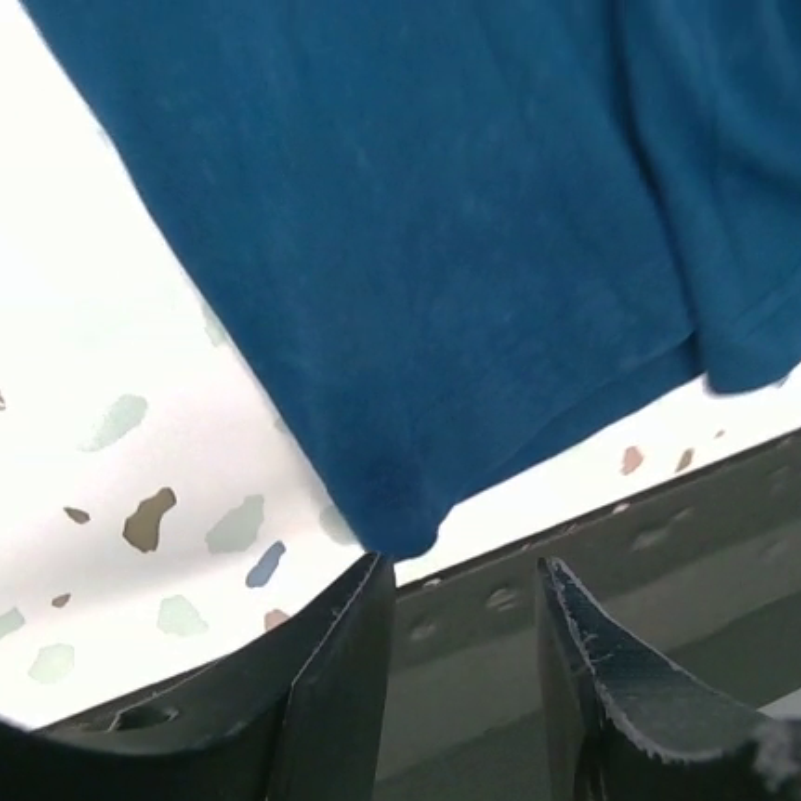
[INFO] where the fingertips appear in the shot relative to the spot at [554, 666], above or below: above
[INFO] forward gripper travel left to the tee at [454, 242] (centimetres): 8.7
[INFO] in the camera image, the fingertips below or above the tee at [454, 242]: below
